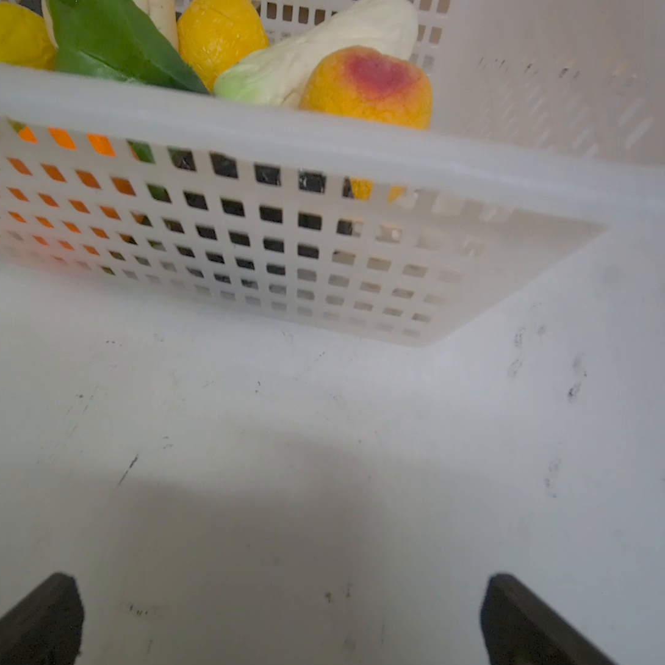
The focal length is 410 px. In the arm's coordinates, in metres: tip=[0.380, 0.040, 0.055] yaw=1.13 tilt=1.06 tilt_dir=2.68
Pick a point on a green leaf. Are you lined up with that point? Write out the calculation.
Green leaf: at (111, 44)
Where the gripper would land if lowered vertically: (273, 619)
Gap right in the image: about -0.075 m
Gap up in the image: about 0.199 m
Image right, in the arm's axes = (cos(yaw), sin(yaw)) = (cos(1.13), sin(1.13)) = (0.427, 0.904)
Image up, in the arm's axes = (-sin(yaw), cos(yaw)) = (-0.904, 0.427)
Move = gap right * image right + gap up * image up = -0.075 * (0.427, 0.904) + 0.199 * (-0.904, 0.427) = (-0.212, 0.017) m
Goal = tip + move = (0.380, 0.040) + (-0.212, 0.017) = (0.168, 0.057) m
Length of the move = sqrt((-0.212)^2 + 0.017^2) = 0.213 m
Lined up (within 0.02 m)? 0.213 >= 0.02, so no
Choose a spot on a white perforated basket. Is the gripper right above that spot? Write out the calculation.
White perforated basket: at (217, 212)
Where the gripper would land if lowered vertically: (273, 619)
Gap right in the image: about -0.020 m
Gap up in the image: about 0.094 m
Image right, in the arm's axes = (cos(yaw), sin(yaw)) = (cos(1.13), sin(1.13)) = (0.427, 0.904)
Image up, in the arm's axes = (-sin(yaw), cos(yaw)) = (-0.904, 0.427)
Move = gap right * image right + gap up * image up = -0.020 * (0.427, 0.904) + 0.094 * (-0.904, 0.427) = (-0.094, 0.022) m
Goal = tip + move = (0.380, 0.040) + (-0.094, 0.022) = (0.286, 0.062) m
Length of the move = sqrt((-0.094)^2 + 0.022^2) = 0.097 m
Lined up (within 0.02 m)? 0.097 >= 0.02, so no
